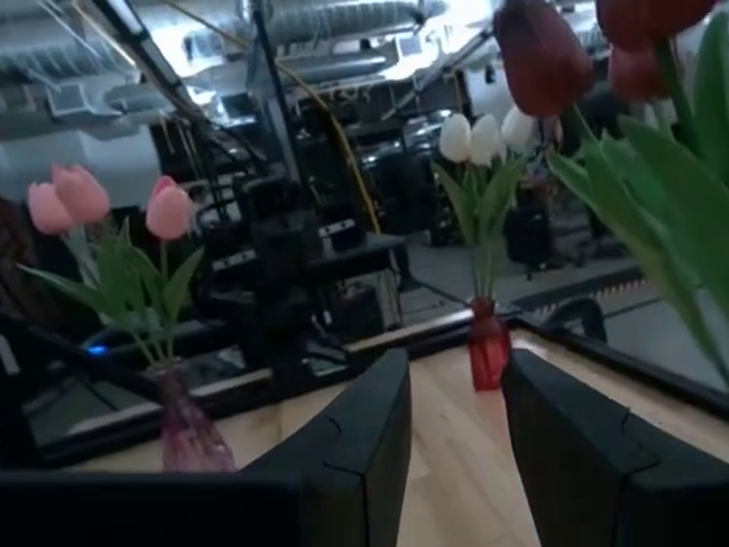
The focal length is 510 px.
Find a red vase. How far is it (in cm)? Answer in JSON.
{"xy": [488, 334], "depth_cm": 61.7}
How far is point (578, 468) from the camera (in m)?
0.07
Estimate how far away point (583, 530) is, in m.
0.07
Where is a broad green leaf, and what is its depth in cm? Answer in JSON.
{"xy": [723, 131], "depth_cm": 16.6}
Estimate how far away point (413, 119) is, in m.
5.39
